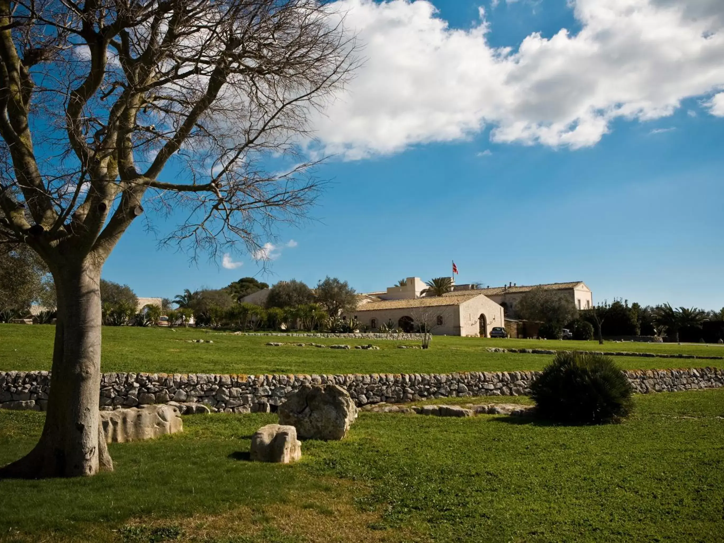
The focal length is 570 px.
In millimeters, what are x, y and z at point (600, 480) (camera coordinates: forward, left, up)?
(7312, -3049, -2671)

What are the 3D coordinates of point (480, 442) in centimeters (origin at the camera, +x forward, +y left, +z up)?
(986, -205, -296)

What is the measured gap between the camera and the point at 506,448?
9349mm

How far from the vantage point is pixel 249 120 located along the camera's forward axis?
8700mm

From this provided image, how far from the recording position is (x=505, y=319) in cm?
7209

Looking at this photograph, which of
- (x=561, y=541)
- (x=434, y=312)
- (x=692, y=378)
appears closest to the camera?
(x=561, y=541)

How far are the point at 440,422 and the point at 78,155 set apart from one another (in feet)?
27.9

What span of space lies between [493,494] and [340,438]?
12.4 ft

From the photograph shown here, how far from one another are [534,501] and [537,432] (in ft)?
15.3

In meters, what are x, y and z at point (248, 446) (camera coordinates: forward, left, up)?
(9.39, 1.90, -2.91)

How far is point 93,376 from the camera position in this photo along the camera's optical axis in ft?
23.0

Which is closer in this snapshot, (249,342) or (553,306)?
(249,342)

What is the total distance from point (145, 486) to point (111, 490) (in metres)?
0.41

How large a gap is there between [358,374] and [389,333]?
112 ft

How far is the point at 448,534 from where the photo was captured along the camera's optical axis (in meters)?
5.50

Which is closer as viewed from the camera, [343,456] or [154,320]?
[343,456]

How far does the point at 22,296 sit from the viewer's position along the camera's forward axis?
2148 cm

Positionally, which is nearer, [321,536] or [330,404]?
[321,536]

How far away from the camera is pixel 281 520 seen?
19.3ft

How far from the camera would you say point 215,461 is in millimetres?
8144

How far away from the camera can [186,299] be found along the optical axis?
75.1 m

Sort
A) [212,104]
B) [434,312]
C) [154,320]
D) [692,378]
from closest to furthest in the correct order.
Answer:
[212,104]
[692,378]
[154,320]
[434,312]

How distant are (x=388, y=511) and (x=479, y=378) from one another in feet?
41.6
